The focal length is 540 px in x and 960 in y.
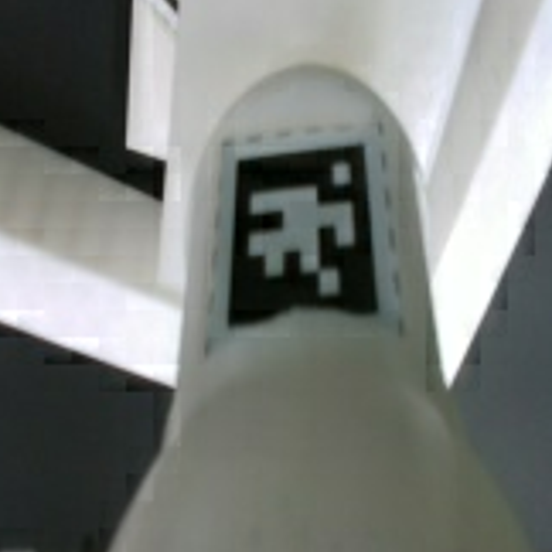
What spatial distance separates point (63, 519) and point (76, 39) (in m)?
0.141

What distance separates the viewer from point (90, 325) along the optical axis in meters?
0.172

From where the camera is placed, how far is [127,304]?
6.71 inches

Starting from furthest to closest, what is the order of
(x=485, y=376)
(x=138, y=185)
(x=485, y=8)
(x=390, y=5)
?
(x=485, y=376)
(x=138, y=185)
(x=485, y=8)
(x=390, y=5)

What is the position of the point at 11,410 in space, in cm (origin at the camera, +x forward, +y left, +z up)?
(22.6, 11.2, -3.2)

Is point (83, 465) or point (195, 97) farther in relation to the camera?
point (83, 465)

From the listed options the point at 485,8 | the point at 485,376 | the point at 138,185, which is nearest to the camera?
the point at 485,8

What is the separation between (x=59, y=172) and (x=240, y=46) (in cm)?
9.1

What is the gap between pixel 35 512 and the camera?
25.1 centimetres

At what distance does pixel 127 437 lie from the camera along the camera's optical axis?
235 mm

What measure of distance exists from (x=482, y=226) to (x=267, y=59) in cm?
8.1

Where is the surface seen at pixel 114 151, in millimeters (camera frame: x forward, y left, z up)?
(184, 55, 24)

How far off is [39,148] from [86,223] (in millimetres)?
24

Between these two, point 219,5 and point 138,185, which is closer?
point 219,5

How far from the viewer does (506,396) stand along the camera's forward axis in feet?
0.767

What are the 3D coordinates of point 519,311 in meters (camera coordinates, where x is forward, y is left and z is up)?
(0.217, -0.097, -0.008)

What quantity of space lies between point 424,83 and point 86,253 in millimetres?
106

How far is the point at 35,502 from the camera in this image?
248 millimetres

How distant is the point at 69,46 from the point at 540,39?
0.136 metres

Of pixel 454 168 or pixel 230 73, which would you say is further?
pixel 454 168

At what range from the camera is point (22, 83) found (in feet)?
0.571

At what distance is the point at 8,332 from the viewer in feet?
0.692

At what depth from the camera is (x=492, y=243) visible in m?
0.165
